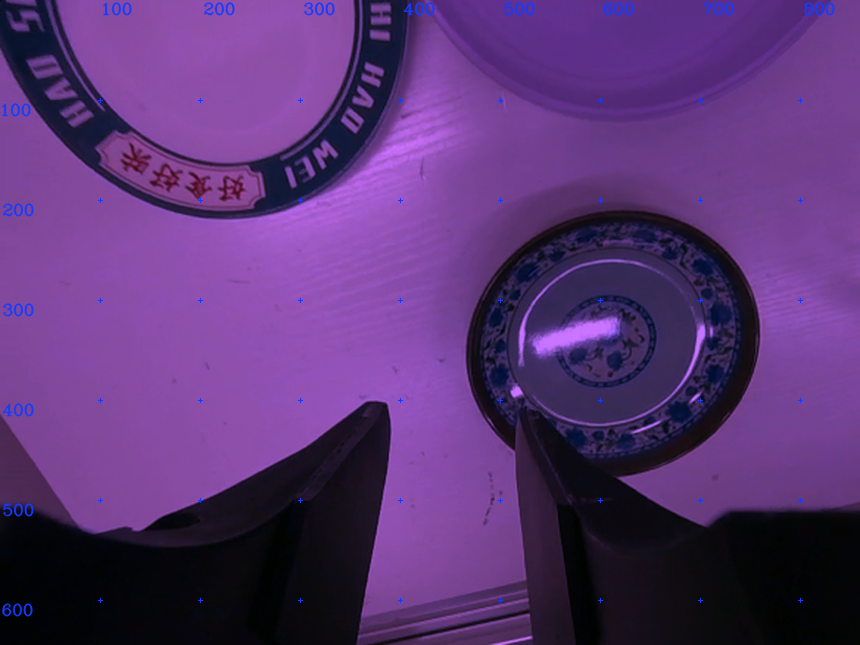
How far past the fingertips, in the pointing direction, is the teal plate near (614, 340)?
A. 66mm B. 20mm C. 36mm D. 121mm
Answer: D
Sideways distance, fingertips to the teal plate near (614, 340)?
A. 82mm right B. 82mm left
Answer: A
